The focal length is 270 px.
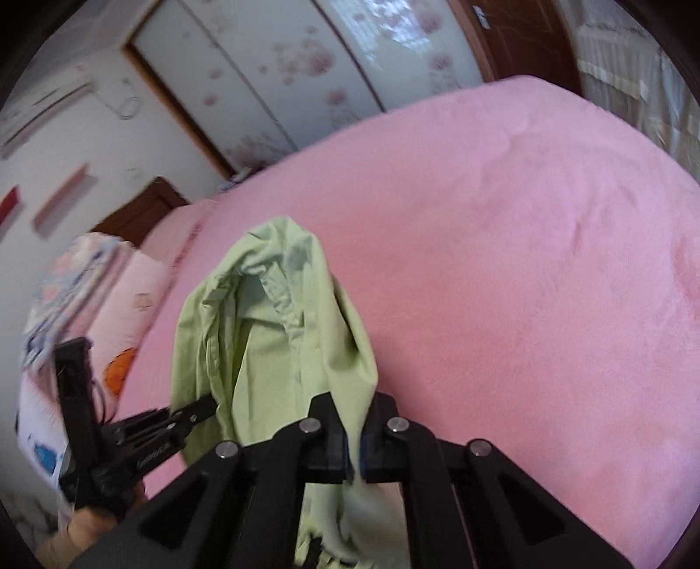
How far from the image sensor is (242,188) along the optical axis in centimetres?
119.1

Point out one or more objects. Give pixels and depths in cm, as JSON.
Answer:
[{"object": "wide pink bedspread", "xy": [502, 262], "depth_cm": 26.5}]

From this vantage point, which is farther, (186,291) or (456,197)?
(186,291)

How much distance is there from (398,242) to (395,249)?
1.3 cm

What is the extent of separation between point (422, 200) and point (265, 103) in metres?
1.752

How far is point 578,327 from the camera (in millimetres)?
179

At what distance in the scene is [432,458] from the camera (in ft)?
0.212

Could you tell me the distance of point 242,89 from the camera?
1346mm

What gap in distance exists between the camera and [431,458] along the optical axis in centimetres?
6.5

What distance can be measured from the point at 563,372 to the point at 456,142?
1.744 feet

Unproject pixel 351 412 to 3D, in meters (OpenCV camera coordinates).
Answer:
(0.001, 0.039, 0.089)

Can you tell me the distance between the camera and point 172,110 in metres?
1.403

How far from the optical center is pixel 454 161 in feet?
1.460

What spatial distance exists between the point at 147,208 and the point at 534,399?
6.170 feet

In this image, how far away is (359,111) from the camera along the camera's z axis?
4.708 feet

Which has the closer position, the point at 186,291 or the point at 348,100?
the point at 186,291

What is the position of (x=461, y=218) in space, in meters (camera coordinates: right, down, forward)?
(0.156, -0.115, 0.340)

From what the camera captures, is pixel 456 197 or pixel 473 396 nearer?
pixel 473 396
